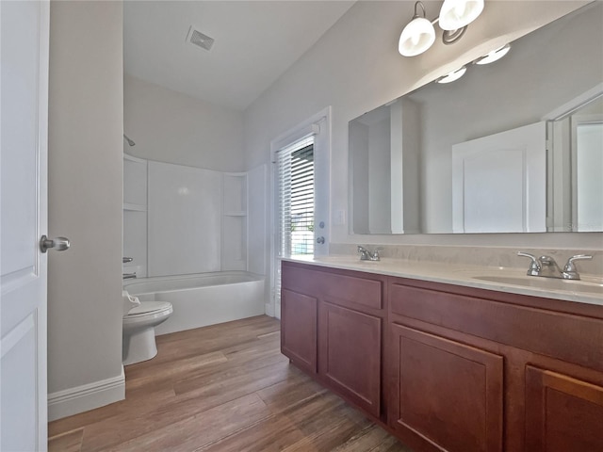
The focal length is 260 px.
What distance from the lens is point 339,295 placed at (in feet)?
4.64

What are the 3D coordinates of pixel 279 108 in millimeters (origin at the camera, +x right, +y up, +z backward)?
(-252, 1334, -2969)

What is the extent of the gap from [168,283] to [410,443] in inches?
114

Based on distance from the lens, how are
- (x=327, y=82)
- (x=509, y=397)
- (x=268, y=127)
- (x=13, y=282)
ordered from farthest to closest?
(x=268, y=127) > (x=327, y=82) > (x=509, y=397) > (x=13, y=282)

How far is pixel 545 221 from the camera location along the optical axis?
43.6 inches

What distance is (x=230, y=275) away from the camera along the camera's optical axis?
3.55m

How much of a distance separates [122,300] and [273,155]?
2090 mm

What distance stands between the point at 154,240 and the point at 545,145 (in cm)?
343

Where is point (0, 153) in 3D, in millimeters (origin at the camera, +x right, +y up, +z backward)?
(-650, 156, -563)

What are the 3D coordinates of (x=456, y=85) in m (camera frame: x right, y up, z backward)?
(0.84, 0.76, -1.42)

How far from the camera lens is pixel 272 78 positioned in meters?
2.98

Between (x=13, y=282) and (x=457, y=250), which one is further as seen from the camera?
(x=457, y=250)

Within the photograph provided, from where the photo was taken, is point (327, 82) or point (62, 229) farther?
point (327, 82)

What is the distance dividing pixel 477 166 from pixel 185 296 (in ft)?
8.59

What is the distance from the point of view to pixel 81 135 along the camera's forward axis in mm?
1431

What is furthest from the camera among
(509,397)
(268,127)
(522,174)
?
(268,127)

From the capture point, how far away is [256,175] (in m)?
3.38

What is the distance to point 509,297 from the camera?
799 mm

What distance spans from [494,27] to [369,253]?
1327mm

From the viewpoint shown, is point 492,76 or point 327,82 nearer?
point 492,76

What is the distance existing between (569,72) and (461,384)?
130cm

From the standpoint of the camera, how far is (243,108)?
3686mm

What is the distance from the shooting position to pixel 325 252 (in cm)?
228
